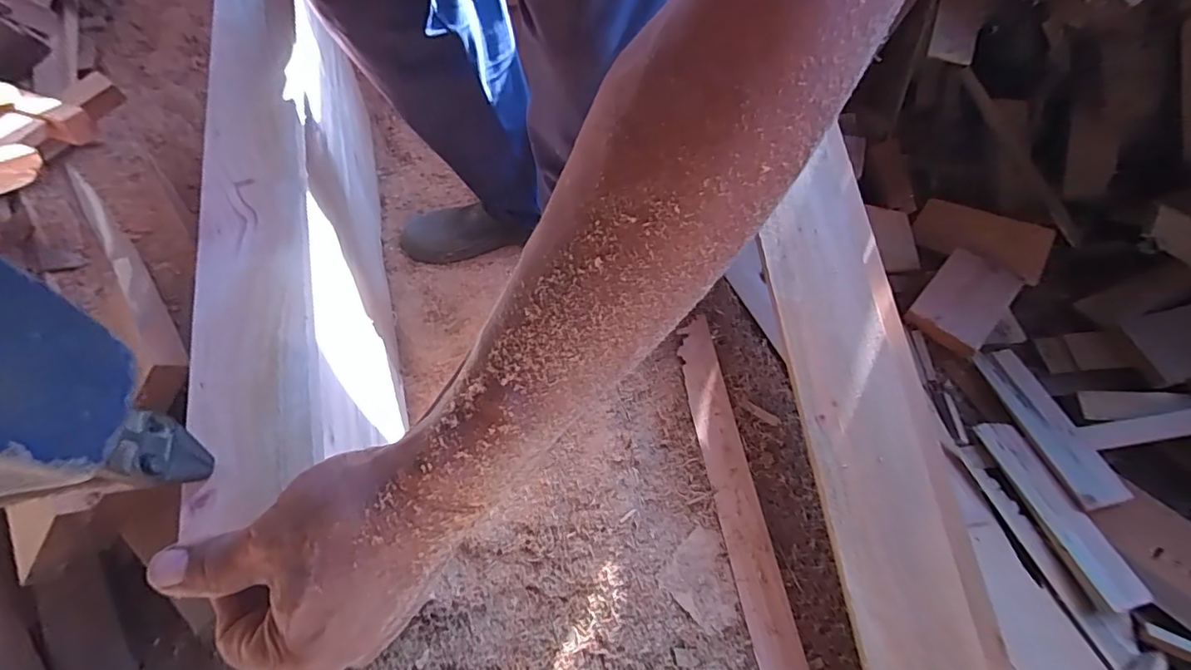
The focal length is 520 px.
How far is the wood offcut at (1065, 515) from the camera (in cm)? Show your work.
Opposite edges: (982, 424), (1132, 609)
Actual span ~ 31.6 cm
Span in pixels = sqrt((1132 - 982)**2 + (609 - 424)**2) = 238 px
Depth = focal length * actual span / span in pixels = 520 * 31.6 / 238 = 69.0 cm
